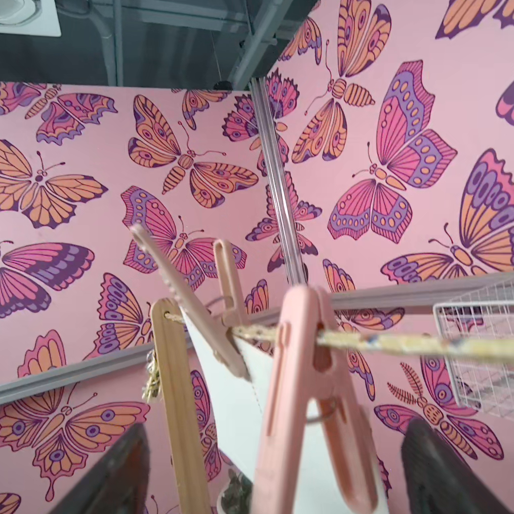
Query: What is the Euclidean distance from the gripper fingertips to the pink clothespin @ (x=312, y=374)? [inches] Leave out the unit.
Result: 0.9
